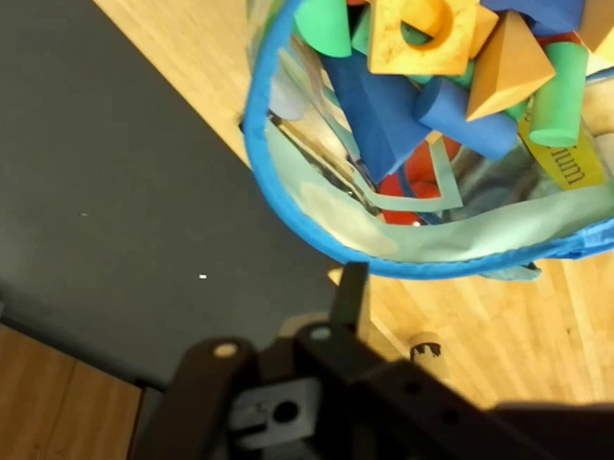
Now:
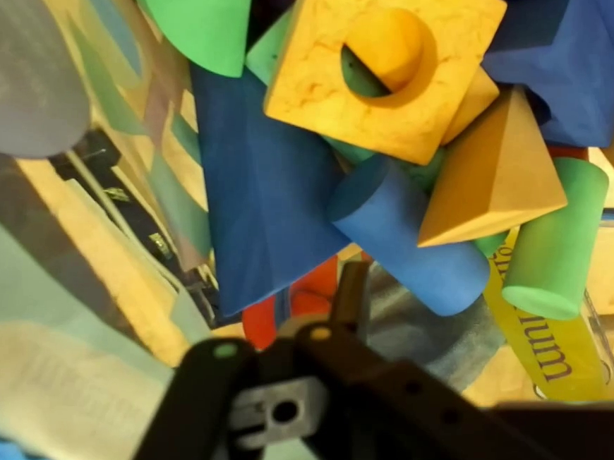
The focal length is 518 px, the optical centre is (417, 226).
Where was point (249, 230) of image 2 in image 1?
[377, 136]
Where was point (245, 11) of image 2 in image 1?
[346, 20]
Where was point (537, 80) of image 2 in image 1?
[518, 4]
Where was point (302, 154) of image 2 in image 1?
[393, 87]
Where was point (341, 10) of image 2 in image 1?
[394, 6]
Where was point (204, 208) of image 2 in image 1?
[349, 131]
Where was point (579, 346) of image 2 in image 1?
[588, 160]
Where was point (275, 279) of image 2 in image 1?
[396, 159]
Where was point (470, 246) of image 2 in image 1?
[503, 114]
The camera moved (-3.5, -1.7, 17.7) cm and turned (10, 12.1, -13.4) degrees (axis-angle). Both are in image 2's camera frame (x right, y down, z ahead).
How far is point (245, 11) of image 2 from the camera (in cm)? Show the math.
In image 1: (346, 20)
Lens distortion: small
Without the rotation = (346, 20) rotated by (-10, -12.1, 13.4) degrees = (277, 89)
Shift in y = 89 - 11 = 78 px
Pixels from centre = 89 - 226 = -137 px
Depth = (focal length * move down - pixels from centre * move ahead) / shift = (518 * (-1.7) - (-137) * 17.7) / 78 = (-880.6 - (-2424.9)) / 78 = 1544.3 / 78 = 19.8 cm
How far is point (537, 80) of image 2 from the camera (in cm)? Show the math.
In image 1: (518, 4)
Lens distortion: small
Without the rotation = (518, 4) rotated by (-10, -12.1, 13.4) degrees = (440, 123)
Shift in x = 440 - 537 = -97 px
Pixels from centre = 440 - 417 = 23 px
Depth = (focal length * move right - pixels from centre * move ahead) / shift = (518 * (-3.5) - 23 * 17.7) / (-97) = (-1813 - 407.1) / (-97) = -2220.1 / (-97) = 22.9 cm
